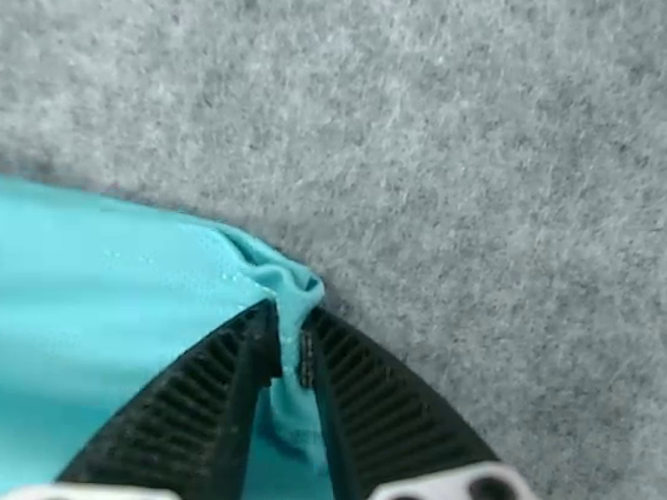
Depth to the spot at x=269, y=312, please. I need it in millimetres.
about 118 mm
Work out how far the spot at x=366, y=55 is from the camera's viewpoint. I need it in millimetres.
about 120 mm
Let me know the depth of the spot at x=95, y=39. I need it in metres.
about 0.112 m
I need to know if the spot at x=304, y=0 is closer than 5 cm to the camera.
no
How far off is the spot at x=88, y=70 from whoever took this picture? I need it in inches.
about 4.4 in
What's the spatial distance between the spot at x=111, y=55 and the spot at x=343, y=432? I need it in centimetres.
about 8.7 cm
